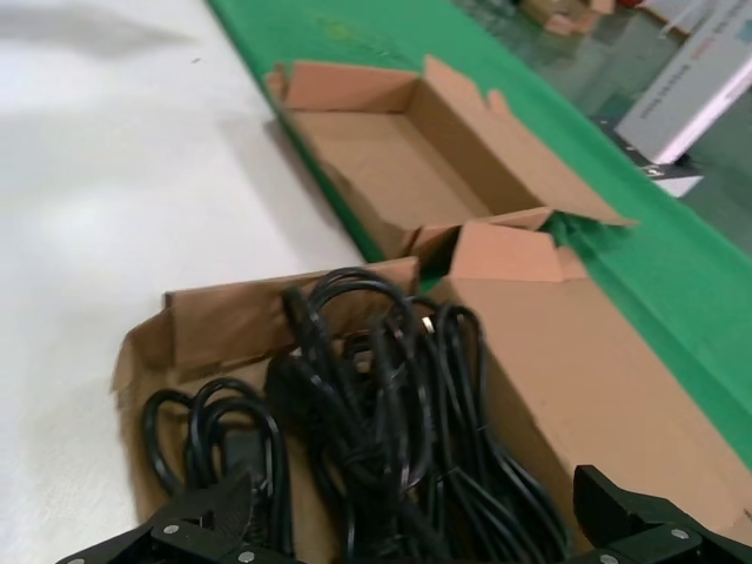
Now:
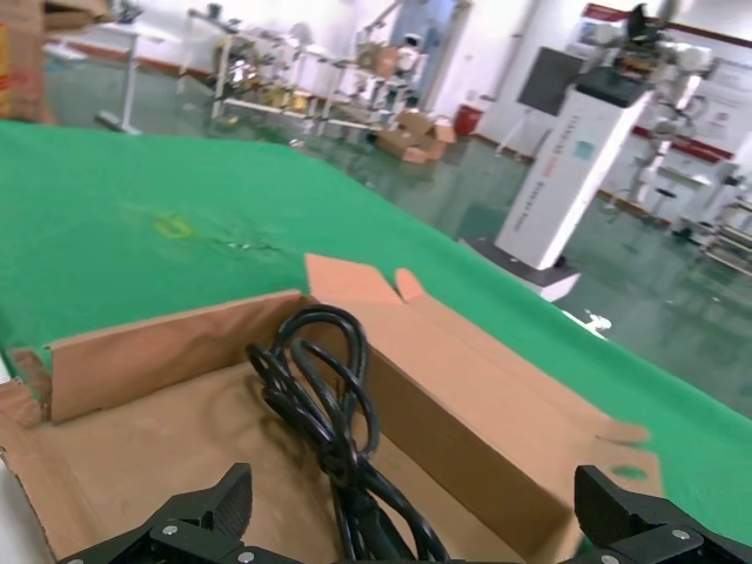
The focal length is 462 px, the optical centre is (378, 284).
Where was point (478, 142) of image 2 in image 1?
[642, 18]
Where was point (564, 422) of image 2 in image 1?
[578, 200]
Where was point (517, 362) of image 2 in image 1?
[562, 166]
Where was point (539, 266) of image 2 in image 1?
[657, 160]
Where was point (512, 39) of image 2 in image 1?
out of view
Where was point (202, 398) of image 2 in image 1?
[353, 120]
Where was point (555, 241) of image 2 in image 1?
[682, 136]
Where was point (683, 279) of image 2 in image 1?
out of view
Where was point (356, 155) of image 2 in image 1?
[495, 18]
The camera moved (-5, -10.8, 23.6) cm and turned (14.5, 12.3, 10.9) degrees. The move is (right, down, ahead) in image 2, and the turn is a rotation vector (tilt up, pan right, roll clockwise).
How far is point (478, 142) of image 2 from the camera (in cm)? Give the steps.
Match in image 1: (642, 18)
Lens distortion: small
With the camera's turn undone = (642, 18) rotated by (-14.5, -12.3, -10.9) degrees = (470, 142)
Disparity in x = 470 − 478 = -8 px, too small to triangulate
Estimated depth ≈ 686.1 cm
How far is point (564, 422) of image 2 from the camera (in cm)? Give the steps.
Match in image 1: (578, 200)
Lens distortion: small
With the camera's turn undone = (578, 200) rotated by (-14.5, -12.3, -10.9) degrees = (459, 295)
Disparity in y = 295 − 422 = -127 px
Pixels from centre = 295 − 284 = 11 px
Depth = (focal length × move down − pixels from centre × move ahead) / disparity = (462 × (-10.8) − 11 × 23.6) / (-127) = (-4989.6 − 259.6) / (-127) = -5249.2 / (-127) = 41.3 cm
